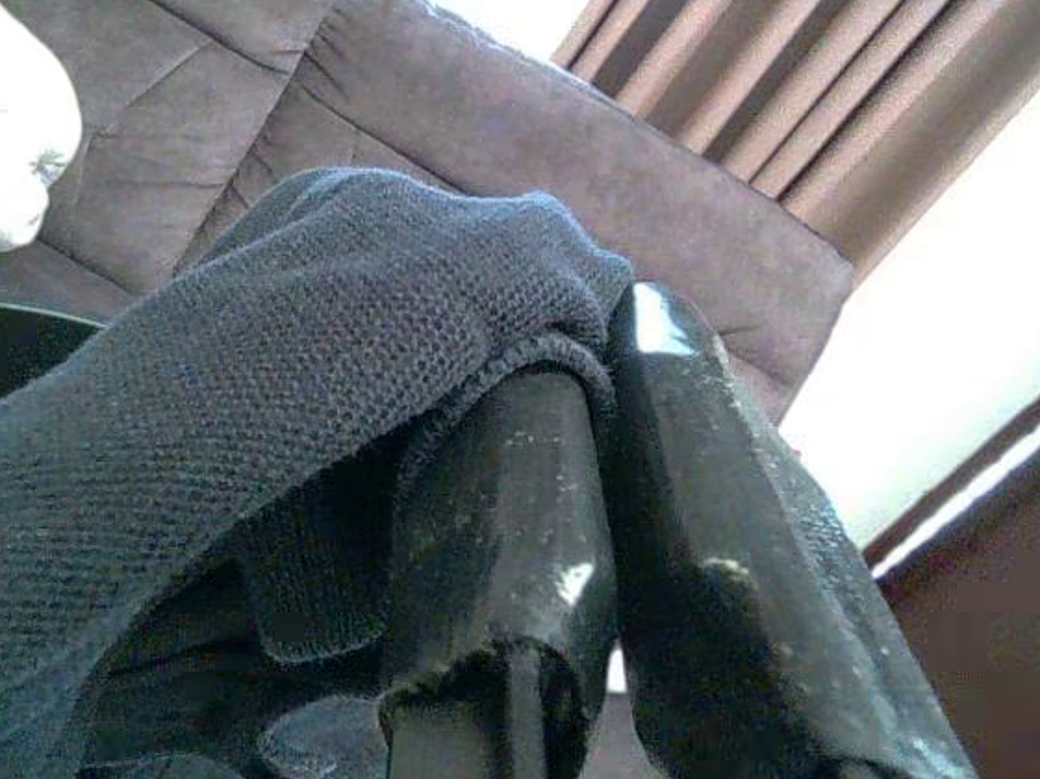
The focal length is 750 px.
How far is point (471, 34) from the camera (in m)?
0.885
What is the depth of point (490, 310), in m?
0.068
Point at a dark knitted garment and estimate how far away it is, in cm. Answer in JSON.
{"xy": [355, 312], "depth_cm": 6.4}
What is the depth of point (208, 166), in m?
0.853
